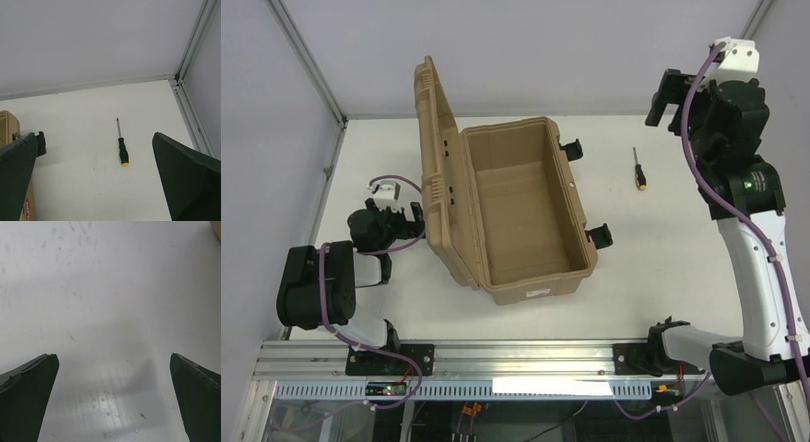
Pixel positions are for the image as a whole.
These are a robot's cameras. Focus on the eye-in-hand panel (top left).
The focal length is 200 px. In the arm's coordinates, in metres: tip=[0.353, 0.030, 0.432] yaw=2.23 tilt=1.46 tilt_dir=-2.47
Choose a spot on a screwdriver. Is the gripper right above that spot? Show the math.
Screwdriver: at (123, 149)
Going straight down, the gripper lands at: (110, 210)
Error right in the picture ≈ 0.041 m
Error up in the picture ≈ 0.154 m
Picture right, in the arm's axes = (cos(yaw), sin(yaw)) = (cos(2.23), sin(2.23)) = (-0.612, 0.790)
Picture up, in the arm's axes = (-sin(yaw), cos(yaw)) = (-0.790, -0.612)
Move = error right * picture right + error up * picture up = 0.041 * (-0.612, 0.790) + 0.154 * (-0.790, -0.612) = (-0.147, -0.062) m
New position = tip + move = (0.353, 0.030) + (-0.147, -0.062) = (0.206, -0.032) m
Length of the move = sqrt((-0.147)^2 + (-0.062)^2) = 0.160 m
Lined up (within 0.02 m)? 0.160 >= 0.02, so no
